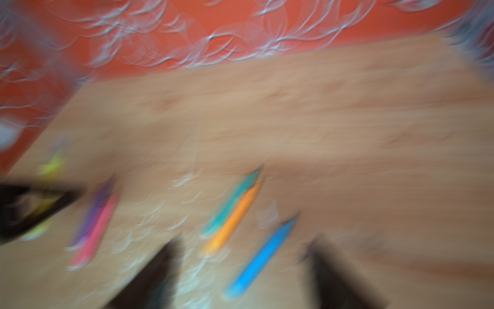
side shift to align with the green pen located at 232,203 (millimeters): left 12
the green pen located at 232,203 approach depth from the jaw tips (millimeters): 151
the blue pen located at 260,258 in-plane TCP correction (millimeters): right 28 / down 138
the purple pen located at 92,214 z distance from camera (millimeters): 332
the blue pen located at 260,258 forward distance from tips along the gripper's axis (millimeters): 83
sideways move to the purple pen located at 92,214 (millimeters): left 283
